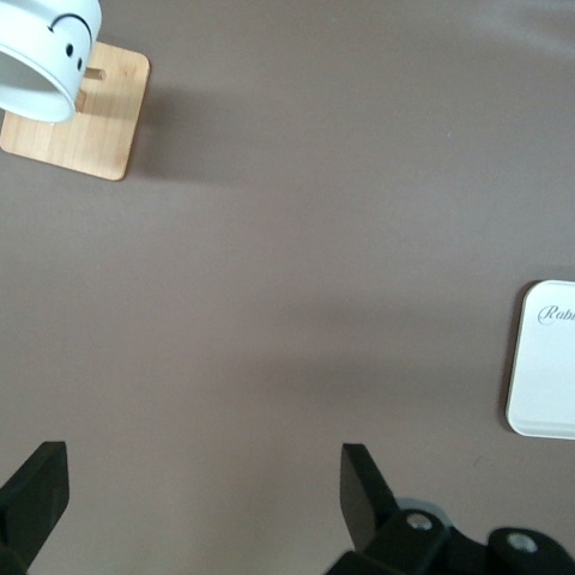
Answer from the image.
How far are the pincers' tips from the white cup, in metres? Reply in plain English. Answer: approx 0.28 m
